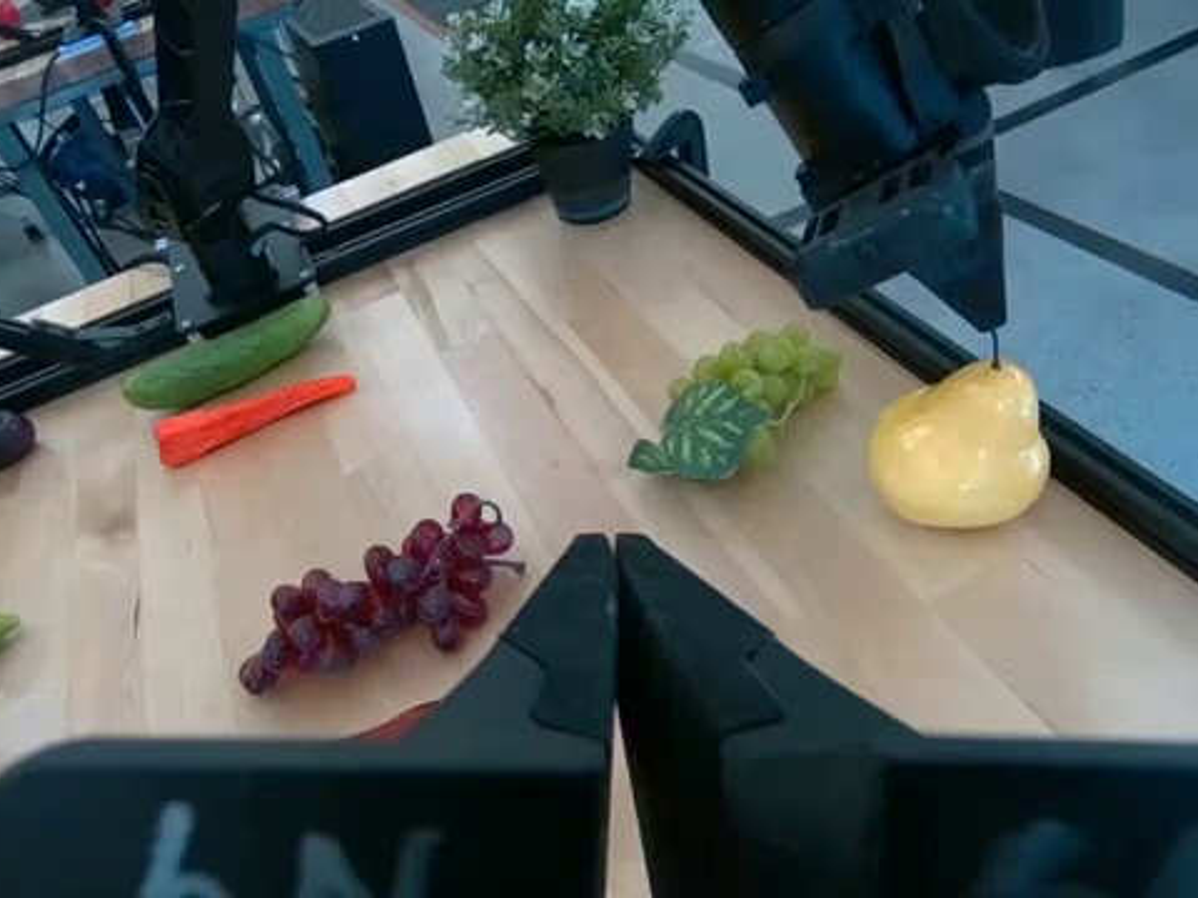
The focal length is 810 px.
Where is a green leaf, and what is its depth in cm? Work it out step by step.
Position in the image: (710, 422)
Edge pixels: (674, 474), (737, 390)
Apparent span = √((737 - 674)² + (474 - 390)²) = 105 px
True span ≈ 5.6 cm
Distance = focal length · true span / apparent span = 810 · 5.6 / 105 = 43.2 cm
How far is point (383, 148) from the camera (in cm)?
270.1
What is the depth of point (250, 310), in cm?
69.7
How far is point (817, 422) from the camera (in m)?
0.47
